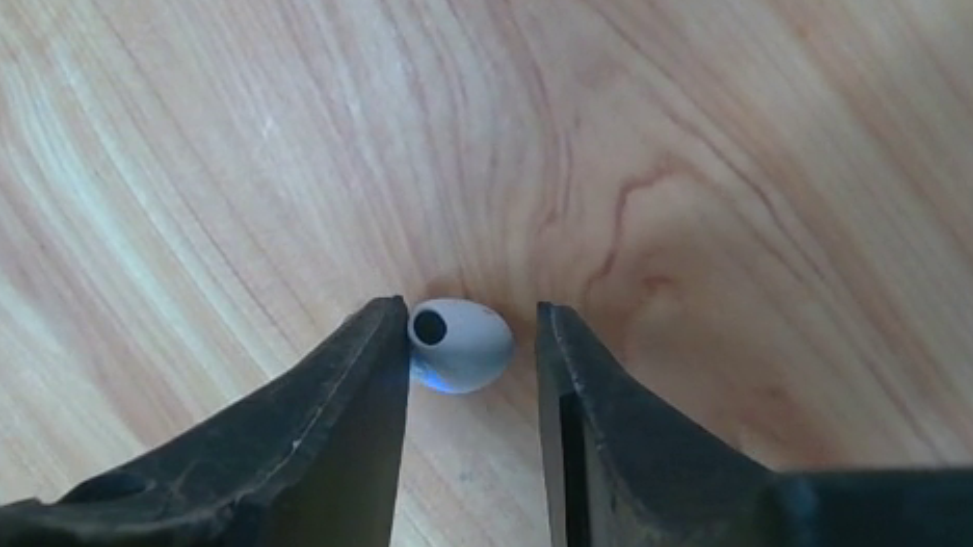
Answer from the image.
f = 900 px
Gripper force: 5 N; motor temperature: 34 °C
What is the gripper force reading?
5 N

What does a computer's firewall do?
It filters network traffic to block unwanted connections.

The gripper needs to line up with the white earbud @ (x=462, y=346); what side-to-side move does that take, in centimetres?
0.2 centimeters to the left

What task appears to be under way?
Picking up a small object

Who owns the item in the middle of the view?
The photo doesn't show who owns it, so I can't tell.

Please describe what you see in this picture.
Two dark gripper fingers are on either side of a small, rounded white object with a dark oval spot, on a surface with a light wood grain.

